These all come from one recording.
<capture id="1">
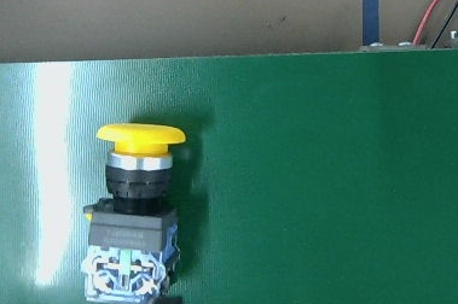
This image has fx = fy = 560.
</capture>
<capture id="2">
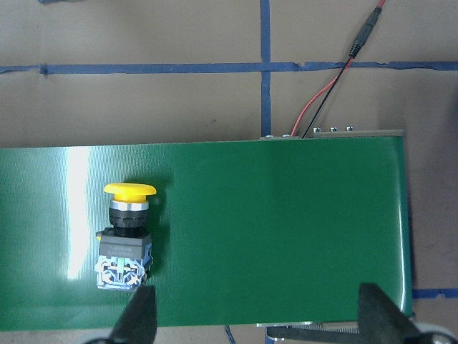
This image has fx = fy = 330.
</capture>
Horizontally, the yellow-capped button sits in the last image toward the left.
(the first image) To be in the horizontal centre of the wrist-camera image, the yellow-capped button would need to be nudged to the right.
